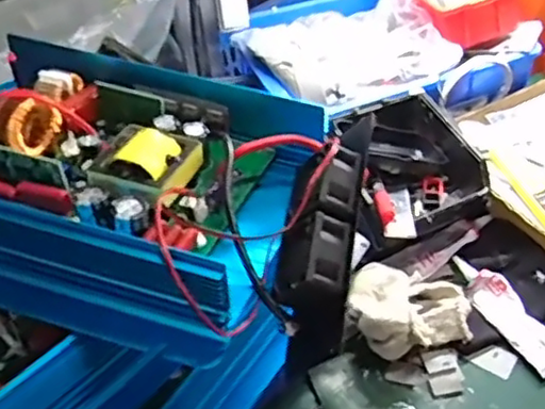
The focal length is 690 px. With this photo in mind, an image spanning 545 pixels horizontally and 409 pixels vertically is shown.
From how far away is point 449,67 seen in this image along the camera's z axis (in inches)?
26.56

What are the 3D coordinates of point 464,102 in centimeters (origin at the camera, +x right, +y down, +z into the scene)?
(21.0, -11.1, 72.2)

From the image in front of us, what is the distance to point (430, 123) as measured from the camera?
651 millimetres

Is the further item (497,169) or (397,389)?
(497,169)

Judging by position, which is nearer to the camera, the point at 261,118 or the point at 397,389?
the point at 261,118

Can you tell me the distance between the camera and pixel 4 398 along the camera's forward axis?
1.144 feet

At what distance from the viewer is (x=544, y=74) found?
30.42 inches

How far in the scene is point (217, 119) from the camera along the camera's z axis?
17.10 inches

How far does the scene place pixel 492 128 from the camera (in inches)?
26.45

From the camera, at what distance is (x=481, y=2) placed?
0.658 metres

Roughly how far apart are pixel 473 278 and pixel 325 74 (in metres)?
0.244

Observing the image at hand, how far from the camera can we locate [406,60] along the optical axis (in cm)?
67.5

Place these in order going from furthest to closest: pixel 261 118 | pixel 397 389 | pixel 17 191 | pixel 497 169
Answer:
pixel 497 169 → pixel 397 389 → pixel 261 118 → pixel 17 191

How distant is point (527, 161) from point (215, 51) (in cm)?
35.4

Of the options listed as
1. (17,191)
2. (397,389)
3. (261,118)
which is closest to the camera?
(17,191)

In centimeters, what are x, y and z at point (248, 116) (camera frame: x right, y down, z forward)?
(-1.3, -5.5, 42.9)

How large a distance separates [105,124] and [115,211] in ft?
0.336

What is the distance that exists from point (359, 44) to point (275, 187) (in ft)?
1.111

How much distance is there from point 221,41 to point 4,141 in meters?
0.394

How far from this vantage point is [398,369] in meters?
0.535

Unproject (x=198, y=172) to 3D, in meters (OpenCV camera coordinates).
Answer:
(-0.040, -0.019, 0.400)

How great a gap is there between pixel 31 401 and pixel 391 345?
0.260 metres
